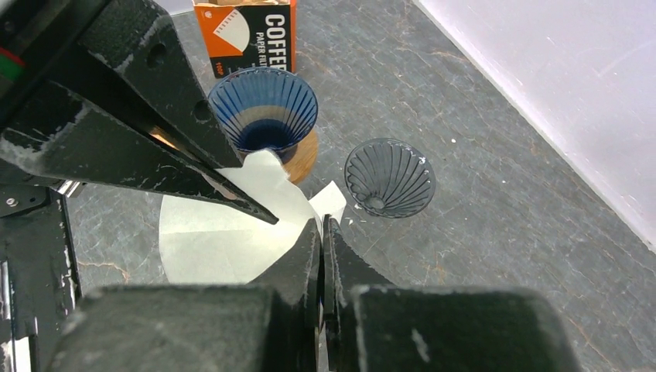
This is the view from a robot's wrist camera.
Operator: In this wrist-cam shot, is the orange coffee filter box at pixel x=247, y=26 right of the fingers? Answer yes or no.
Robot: no
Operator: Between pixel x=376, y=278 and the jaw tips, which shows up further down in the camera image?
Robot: pixel x=376, y=278
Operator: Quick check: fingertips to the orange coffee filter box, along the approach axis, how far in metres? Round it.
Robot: 0.41
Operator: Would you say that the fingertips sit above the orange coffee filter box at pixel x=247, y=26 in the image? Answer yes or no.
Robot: no
